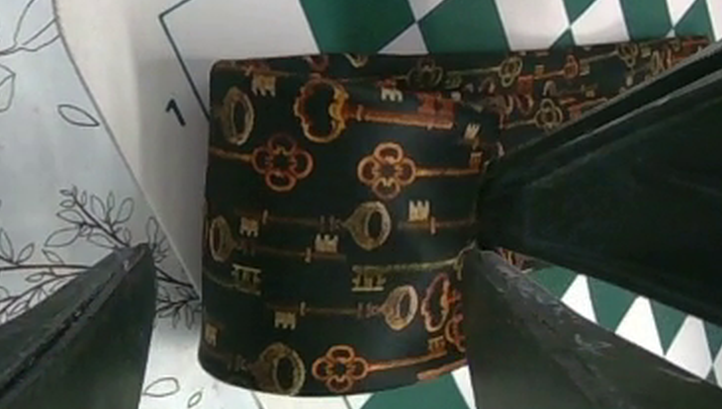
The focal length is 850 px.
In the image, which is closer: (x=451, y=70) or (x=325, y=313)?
(x=325, y=313)

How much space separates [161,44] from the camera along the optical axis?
17.2cm

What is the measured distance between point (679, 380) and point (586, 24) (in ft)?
0.74

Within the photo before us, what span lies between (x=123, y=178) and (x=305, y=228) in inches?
1.62

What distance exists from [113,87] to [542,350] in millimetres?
104

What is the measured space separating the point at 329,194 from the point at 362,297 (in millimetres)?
20

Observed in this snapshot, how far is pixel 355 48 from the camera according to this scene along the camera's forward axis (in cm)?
21.4

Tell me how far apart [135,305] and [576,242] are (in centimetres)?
9.3

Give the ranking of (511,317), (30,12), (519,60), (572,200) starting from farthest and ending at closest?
(519,60) > (572,200) > (30,12) > (511,317)

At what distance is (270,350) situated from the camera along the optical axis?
0.519ft

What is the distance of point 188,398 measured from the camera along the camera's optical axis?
7.19 inches

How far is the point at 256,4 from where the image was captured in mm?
190

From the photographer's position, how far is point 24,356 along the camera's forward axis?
0.305ft

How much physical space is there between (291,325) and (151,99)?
0.180ft

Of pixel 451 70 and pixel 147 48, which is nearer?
pixel 147 48

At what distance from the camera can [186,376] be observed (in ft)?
0.60

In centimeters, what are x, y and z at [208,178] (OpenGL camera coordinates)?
(-3.0, 0.5, -16.8)

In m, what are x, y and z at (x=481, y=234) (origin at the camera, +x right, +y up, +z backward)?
(0.025, -0.006, -0.182)

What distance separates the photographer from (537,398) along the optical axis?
10.1cm

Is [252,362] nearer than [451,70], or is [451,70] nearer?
[252,362]

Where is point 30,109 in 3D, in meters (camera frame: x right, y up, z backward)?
(-0.061, 0.018, -0.153)

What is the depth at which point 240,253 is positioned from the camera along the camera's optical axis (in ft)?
0.52

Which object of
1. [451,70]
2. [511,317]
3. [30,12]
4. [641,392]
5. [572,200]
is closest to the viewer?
[641,392]
